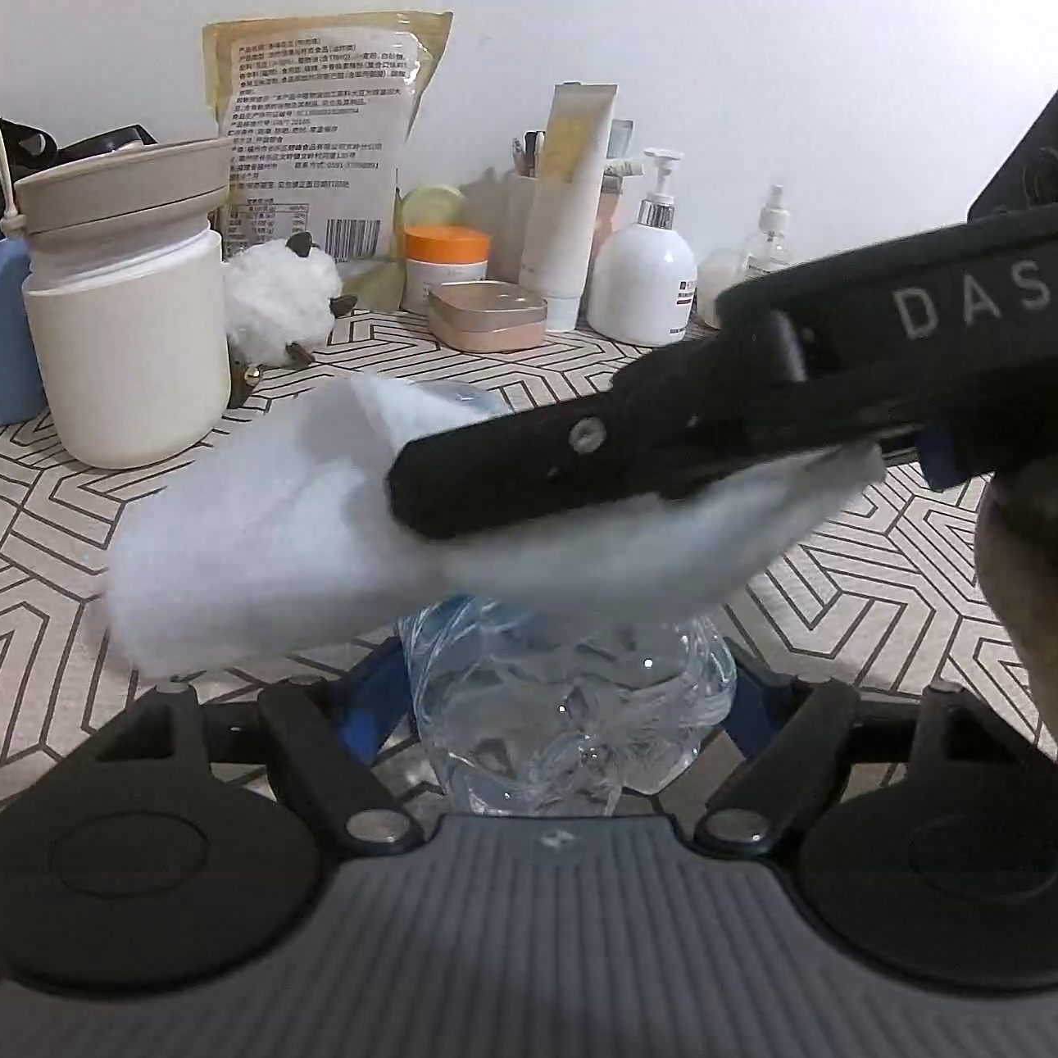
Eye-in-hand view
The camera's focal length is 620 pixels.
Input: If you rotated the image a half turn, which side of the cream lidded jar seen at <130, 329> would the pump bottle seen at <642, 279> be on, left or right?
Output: left
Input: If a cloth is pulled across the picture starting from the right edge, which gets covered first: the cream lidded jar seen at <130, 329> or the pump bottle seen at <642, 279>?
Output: the pump bottle
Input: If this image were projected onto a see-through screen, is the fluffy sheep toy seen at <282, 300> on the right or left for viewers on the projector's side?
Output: left
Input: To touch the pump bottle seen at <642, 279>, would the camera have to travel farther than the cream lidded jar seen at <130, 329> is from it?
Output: yes
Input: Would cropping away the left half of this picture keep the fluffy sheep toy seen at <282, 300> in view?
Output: no
